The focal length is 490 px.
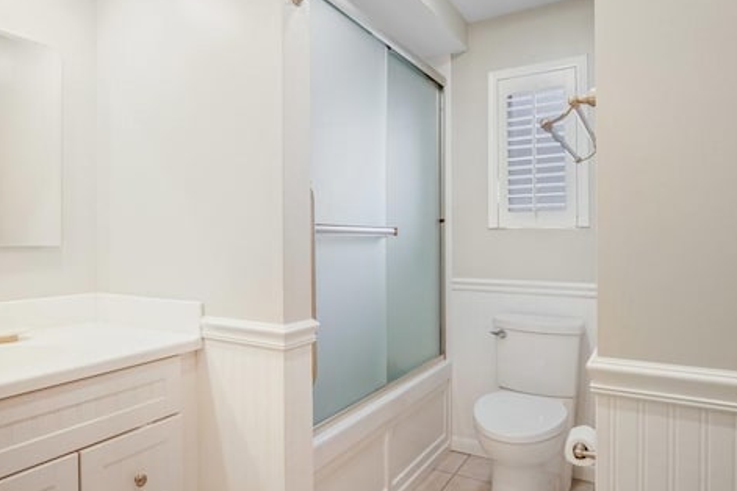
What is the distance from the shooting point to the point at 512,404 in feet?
7.32

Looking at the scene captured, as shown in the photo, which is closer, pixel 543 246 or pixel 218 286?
pixel 218 286

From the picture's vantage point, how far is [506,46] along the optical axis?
8.69 ft

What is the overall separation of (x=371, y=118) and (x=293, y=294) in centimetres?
95

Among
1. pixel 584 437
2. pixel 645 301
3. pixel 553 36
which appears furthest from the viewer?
pixel 553 36

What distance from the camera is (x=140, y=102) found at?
163 cm

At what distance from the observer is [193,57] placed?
1489 mm

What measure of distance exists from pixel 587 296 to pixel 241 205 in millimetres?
1805

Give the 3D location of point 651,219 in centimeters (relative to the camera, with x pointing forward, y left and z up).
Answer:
(97, -53, 5)

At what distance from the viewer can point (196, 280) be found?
1.52m

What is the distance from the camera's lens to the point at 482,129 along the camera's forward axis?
2.70 m

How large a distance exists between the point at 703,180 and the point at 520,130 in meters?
1.76

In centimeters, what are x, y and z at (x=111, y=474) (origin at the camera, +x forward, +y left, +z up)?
(125, 65, -58)

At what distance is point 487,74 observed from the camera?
269 cm

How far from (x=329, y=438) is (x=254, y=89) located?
113 cm

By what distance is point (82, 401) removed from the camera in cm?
118

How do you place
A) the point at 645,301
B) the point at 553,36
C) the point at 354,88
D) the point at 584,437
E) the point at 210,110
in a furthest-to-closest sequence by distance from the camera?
1. the point at 553,36
2. the point at 354,88
3. the point at 210,110
4. the point at 584,437
5. the point at 645,301

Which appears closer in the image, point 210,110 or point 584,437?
point 584,437

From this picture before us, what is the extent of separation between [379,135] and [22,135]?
1.31 metres

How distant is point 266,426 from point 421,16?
6.17ft

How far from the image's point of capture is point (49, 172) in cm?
163

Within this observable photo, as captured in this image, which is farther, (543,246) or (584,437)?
(543,246)

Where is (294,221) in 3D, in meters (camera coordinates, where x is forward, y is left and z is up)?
(1.39, 0.21, 0.07)
